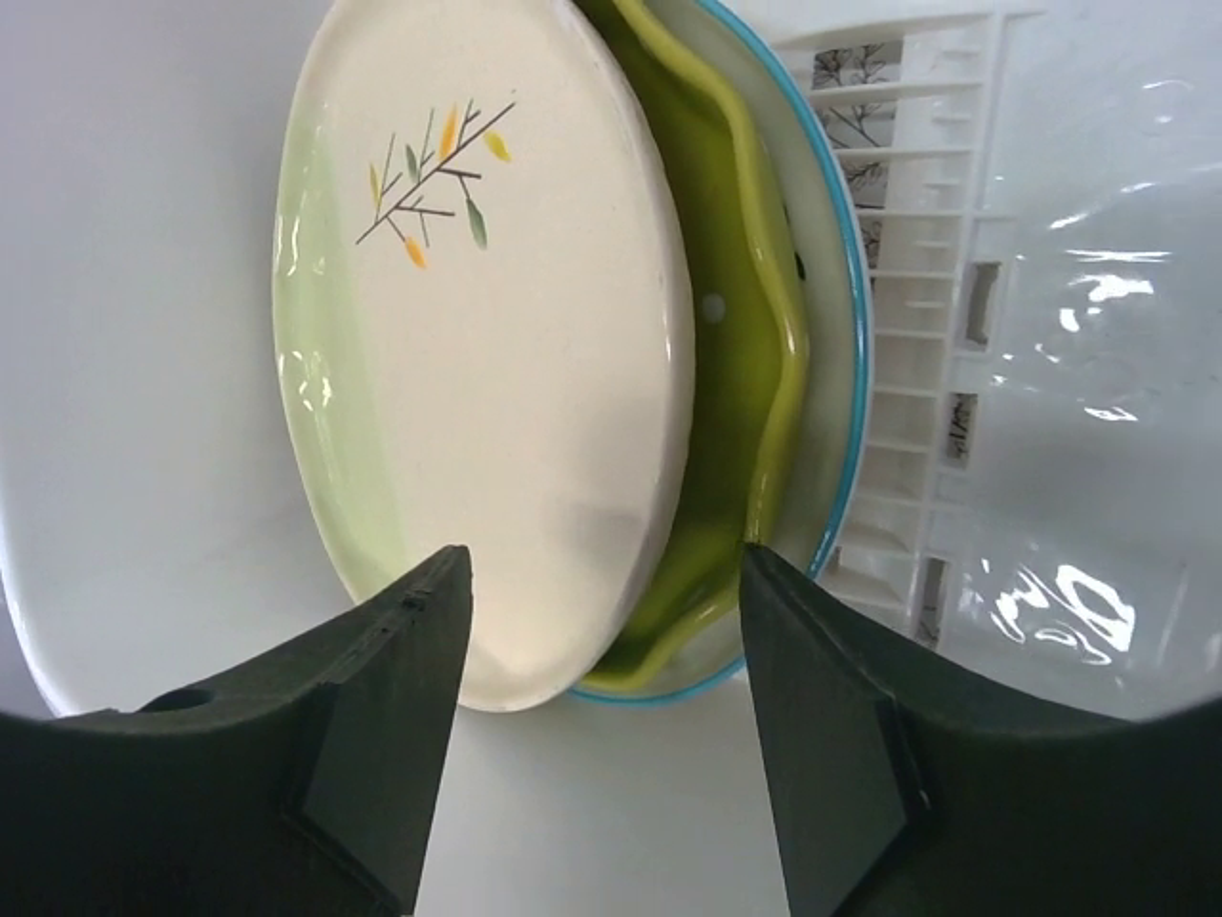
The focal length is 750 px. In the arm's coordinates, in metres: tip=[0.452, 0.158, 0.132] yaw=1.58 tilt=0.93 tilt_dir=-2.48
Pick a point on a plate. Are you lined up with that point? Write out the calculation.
Plate: pixel (485, 352)
Spot straight below the gripper: (661, 542)
Gap right in the picture ≈ -0.062 m
Gap up in the picture ≈ 0.041 m
Picture right, in the arm's axes = (cos(yaw), sin(yaw)) = (cos(1.58), sin(1.58)) = (-0.009, 1.000)
Picture up, in the arm's axes = (-sin(yaw), cos(yaw)) = (-1.000, -0.009)
Move = gap right × picture right + gap up × picture up = -0.062 × (-0.009, 1.000) + 0.041 × (-1.000, -0.009) = (-0.040, -0.062) m
Target = tip + move = (0.452, 0.158) + (-0.040, -0.062) = (0.412, 0.096) m
Length of the move = √((-0.040)² + (-0.062)²) = 0.074 m
Lined up (within 0.02 m)? 0.074 ≥ 0.02, so no
